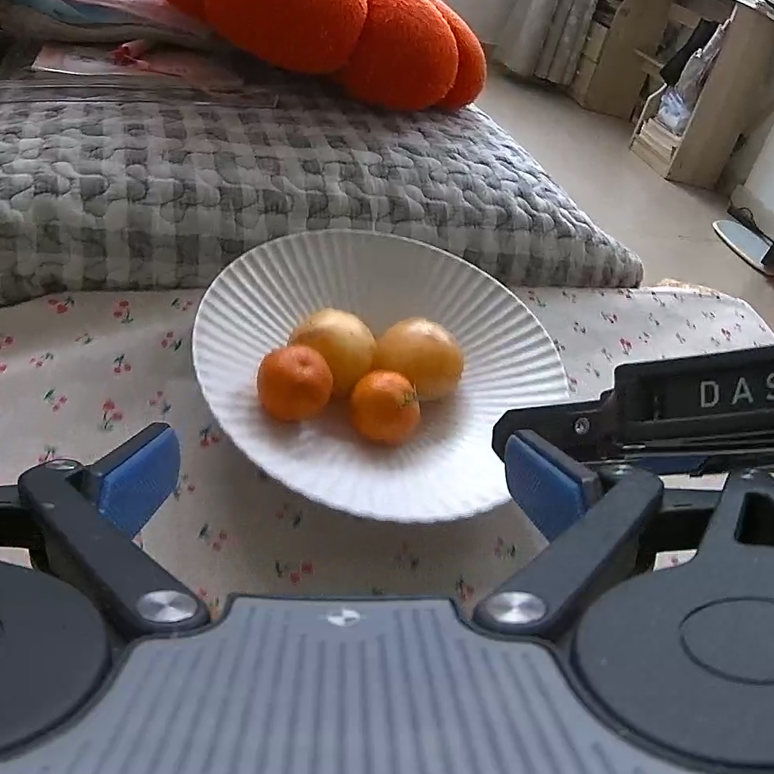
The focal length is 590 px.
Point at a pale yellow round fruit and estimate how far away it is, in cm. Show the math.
Position in the image: (415, 349)
Endpoints: (385, 331), (458, 380)
Span in pixels = sqrt((458 - 385)**2 + (380 - 331)**2) = 88 px
Real span ~ 5.0 cm
Distance = focal length * real span / span in pixels = 590 * 5.0 / 88 = 33.5 cm
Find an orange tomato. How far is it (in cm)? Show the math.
Position in the image: (296, 381)
Endpoints: (256, 383), (332, 383)
Span in pixels = 332 - 256 = 76 px
Real span ~ 3.7 cm
Distance = focal length * real span / span in pixels = 590 * 3.7 / 76 = 28.7 cm
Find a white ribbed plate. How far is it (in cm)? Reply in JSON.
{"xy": [446, 474], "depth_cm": 28.1}
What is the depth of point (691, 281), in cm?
130.9
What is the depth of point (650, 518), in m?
0.079
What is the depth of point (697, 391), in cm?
11.3
